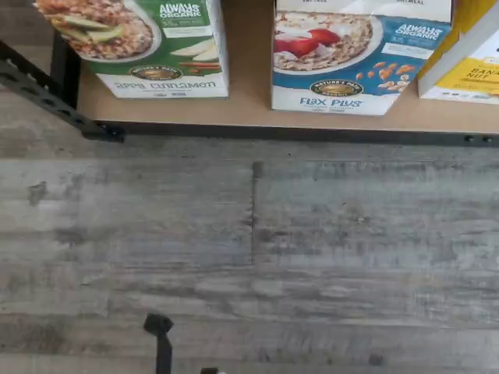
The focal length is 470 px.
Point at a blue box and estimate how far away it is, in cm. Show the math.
Pixel: (355, 55)
Edges: (272, 58), (429, 58)
Apparent size = 429 - 272 = 157 px
Actual size ≈ 12.5 cm
Depth = focal length * actual size / apparent size = 470 * 12.5 / 157 = 37.4 cm
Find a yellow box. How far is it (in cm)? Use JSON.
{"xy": [468, 70], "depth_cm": 43.3}
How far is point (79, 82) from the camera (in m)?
0.54
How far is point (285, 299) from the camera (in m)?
0.59
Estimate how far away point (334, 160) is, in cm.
60.2
